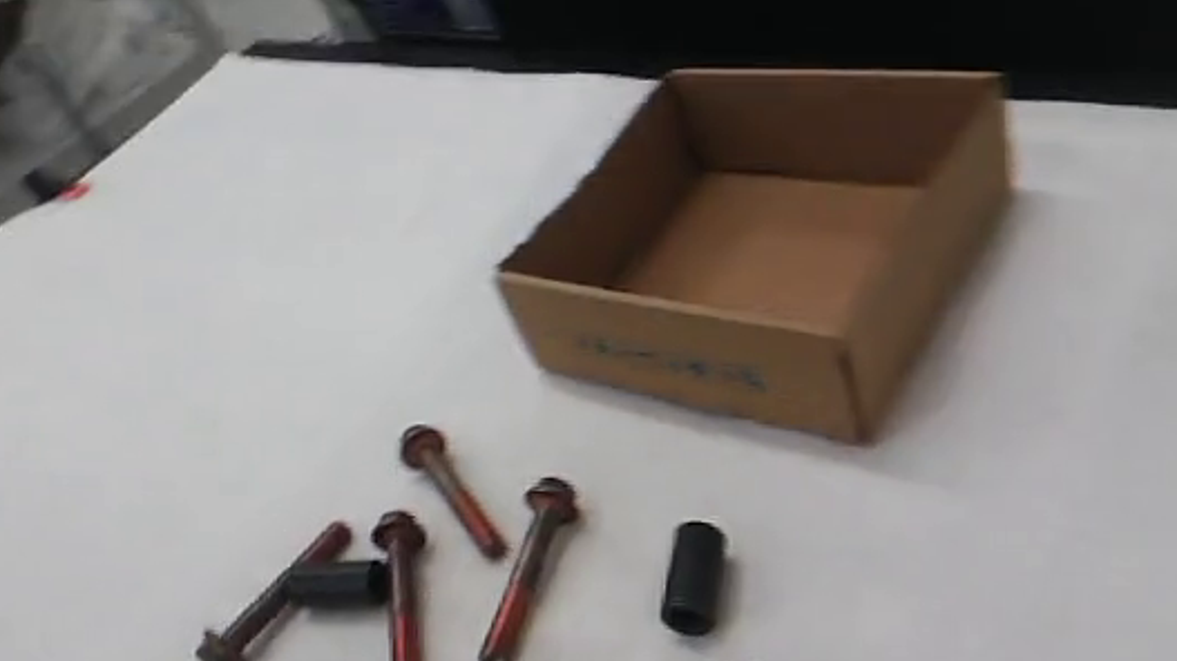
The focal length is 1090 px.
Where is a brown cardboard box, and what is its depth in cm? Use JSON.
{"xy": [758, 257], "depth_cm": 45.3}
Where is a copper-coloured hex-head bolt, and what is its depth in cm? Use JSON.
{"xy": [400, 537], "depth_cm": 40.0}
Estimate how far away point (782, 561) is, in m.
0.350
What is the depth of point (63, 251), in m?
0.661
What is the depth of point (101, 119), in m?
2.221
